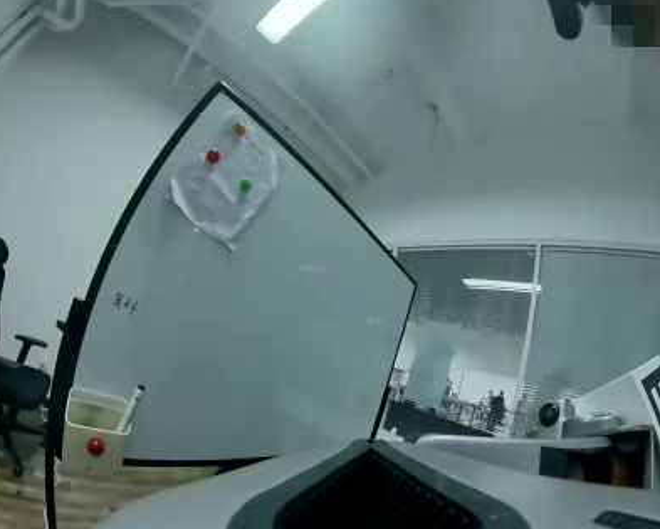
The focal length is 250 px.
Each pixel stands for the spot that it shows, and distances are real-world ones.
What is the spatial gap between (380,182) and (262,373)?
2843 mm

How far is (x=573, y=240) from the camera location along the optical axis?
4.370 feet

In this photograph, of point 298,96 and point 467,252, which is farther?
point 298,96

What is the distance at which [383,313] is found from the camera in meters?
1.094

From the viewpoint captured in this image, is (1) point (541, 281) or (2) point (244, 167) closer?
(2) point (244, 167)

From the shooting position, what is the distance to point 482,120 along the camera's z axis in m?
2.094

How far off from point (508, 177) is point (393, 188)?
1224mm

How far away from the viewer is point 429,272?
80.77 inches

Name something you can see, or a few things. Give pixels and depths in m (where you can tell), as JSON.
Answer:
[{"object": "marker", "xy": [136, 393], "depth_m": 0.386}, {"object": "box", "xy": [99, 424]}]

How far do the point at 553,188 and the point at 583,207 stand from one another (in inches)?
11.78

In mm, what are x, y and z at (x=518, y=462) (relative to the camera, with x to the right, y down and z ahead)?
(82, 85, 71)

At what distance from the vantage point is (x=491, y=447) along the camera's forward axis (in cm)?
8.0

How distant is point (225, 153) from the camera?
60.3 centimetres

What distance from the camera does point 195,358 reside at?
0.539 meters

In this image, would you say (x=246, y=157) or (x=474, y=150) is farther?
(x=474, y=150)

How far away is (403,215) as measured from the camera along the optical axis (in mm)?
2539

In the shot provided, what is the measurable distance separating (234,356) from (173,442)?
258 millimetres

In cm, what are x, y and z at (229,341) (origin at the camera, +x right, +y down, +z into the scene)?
(-25.5, 18.4, 60.1)
